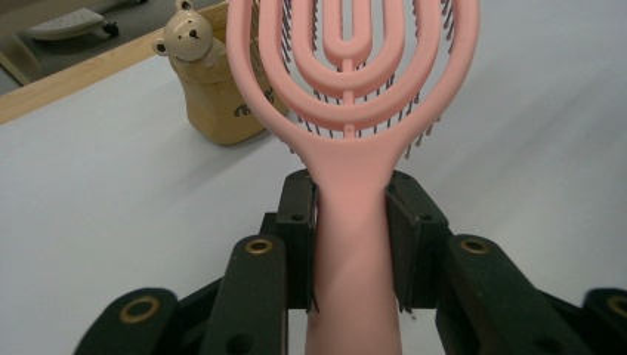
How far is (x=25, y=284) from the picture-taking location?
0.666 ft

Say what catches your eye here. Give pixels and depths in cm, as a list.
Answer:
- handle [354,244]: 7.6 cm
- pouch [222,104]: 22.3 cm

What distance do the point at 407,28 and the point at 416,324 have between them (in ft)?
0.965

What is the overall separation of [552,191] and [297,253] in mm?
216

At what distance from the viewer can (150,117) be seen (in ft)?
0.944

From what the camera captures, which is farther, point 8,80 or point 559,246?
point 8,80

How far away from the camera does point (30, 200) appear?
243mm

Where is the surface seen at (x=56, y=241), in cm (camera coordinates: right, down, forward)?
(-17.7, 4.4, 22.0)

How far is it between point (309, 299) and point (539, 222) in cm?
19.0

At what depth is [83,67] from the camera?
1.221 feet

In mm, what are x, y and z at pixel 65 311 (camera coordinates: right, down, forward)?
(-149, 80, 191)

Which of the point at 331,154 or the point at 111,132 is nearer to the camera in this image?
the point at 331,154

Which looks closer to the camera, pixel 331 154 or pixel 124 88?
pixel 331 154

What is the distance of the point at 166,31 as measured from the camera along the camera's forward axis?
0.180 meters

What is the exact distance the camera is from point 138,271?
0.202 metres

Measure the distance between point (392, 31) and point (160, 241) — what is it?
0.643 feet

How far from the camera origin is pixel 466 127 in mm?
250

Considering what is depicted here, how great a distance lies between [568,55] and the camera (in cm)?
29.1
